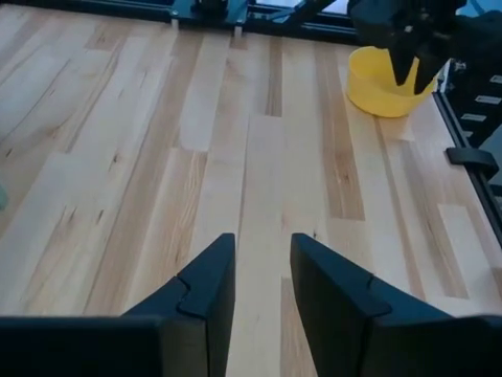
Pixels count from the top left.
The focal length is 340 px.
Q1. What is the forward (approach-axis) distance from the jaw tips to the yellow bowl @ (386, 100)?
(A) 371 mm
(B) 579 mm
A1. A

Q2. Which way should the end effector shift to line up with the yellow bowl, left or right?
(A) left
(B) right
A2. B

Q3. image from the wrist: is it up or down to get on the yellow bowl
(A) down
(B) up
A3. B

